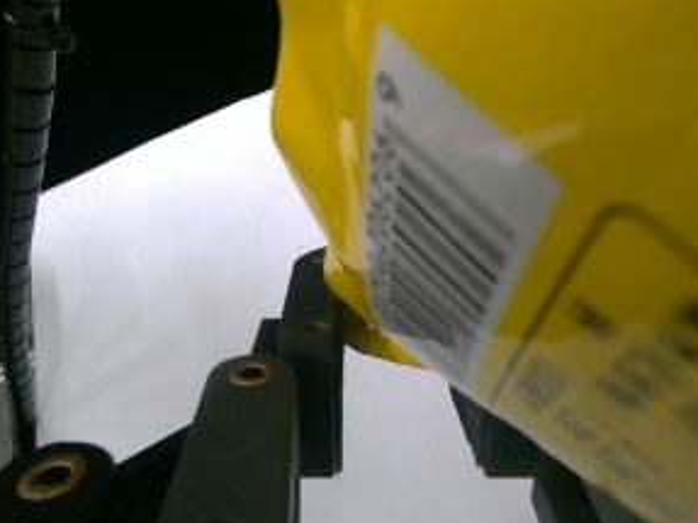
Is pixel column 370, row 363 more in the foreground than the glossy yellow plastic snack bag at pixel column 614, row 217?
no
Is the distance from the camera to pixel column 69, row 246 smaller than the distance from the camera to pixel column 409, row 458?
no
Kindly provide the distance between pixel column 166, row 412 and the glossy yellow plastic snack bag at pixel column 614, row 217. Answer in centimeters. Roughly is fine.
24 cm
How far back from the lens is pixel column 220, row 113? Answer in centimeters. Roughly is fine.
42 cm
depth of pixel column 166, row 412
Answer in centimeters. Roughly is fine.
25 cm
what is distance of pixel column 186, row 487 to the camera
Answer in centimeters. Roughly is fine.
6 cm
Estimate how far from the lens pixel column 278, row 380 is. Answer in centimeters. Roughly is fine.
8 cm
